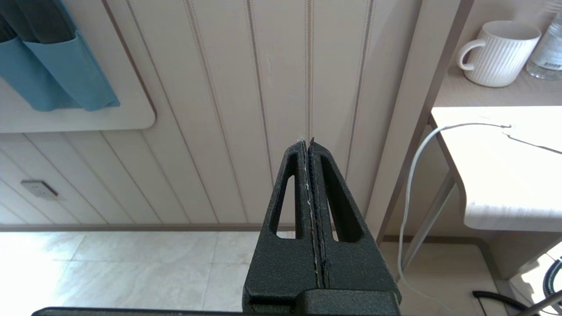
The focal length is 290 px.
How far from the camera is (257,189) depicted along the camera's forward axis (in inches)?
37.96

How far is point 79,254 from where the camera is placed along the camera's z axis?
3.647ft

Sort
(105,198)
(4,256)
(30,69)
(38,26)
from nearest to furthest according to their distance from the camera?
(38,26)
(30,69)
(105,198)
(4,256)

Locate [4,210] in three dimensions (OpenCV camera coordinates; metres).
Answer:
(-1.087, 0.184, 1.103)

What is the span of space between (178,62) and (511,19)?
2.220 ft

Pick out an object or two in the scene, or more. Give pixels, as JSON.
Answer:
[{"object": "white cord", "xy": [411, 174]}]

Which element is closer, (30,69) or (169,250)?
(30,69)

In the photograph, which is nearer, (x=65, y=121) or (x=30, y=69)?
(x=30, y=69)

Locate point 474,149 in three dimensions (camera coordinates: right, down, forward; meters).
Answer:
(0.293, -0.020, 0.438)

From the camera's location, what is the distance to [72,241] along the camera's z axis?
115.1cm

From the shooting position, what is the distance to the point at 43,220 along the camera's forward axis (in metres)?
1.14

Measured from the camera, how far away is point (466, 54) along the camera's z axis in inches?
21.32

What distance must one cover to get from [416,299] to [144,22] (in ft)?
3.59

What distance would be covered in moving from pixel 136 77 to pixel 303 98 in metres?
0.39

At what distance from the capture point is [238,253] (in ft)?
3.50

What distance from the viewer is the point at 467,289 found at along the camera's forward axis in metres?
0.95

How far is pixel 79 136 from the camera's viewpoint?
806 mm

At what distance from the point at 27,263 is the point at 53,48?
1.00 meters
